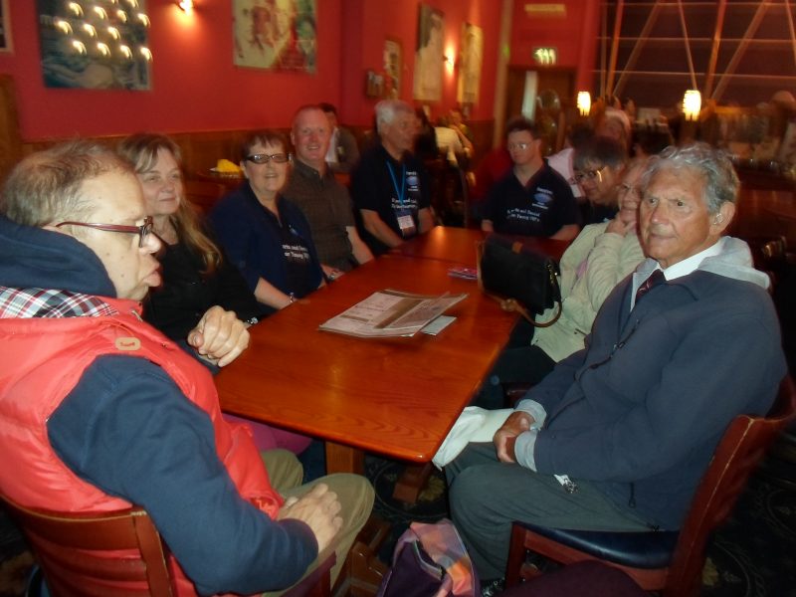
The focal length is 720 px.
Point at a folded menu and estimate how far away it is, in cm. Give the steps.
Location: (390, 314)
Edge pixels: (318, 327), (466, 297)
Span in pixels = sqrt((466 - 318)^2 + (327 - 297)^2) = 151 px
True span ≈ 37.5 cm
Distance = focal length * true span / span in pixels = 720 * 37.5 / 151 = 178.8 cm
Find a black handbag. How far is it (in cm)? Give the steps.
Location: (518, 278)
Edge pixels: (479, 243), (560, 315)
Span in pixels = sqrt((560 - 479)^2 + (315 - 243)^2) = 108 px
True span ≈ 29.5 cm
Distance = focal length * true span / span in pixels = 720 * 29.5 / 108 = 196.7 cm
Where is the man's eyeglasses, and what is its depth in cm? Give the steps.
Location: (118, 228)
Edge pixels: (56, 224), (151, 231)
Span in pixels = sqrt((151 - 56)^2 + (231 - 224)^2) = 95 px
True span ≈ 15.5 cm
Distance = focal length * true span / span in pixels = 720 * 15.5 / 95 = 117.5 cm
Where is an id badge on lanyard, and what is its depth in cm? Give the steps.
Location: (402, 209)
Edge pixels: (388, 161), (408, 237)
Span in pixels = sqrt((408 - 388)^2 + (237 - 161)^2) = 79 px
True span ≈ 34.3 cm
Distance = focal length * true span / span in pixels = 720 * 34.3 / 79 = 312.6 cm
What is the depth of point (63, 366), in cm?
99.5
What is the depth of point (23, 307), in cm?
101.6
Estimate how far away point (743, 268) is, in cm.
140.1
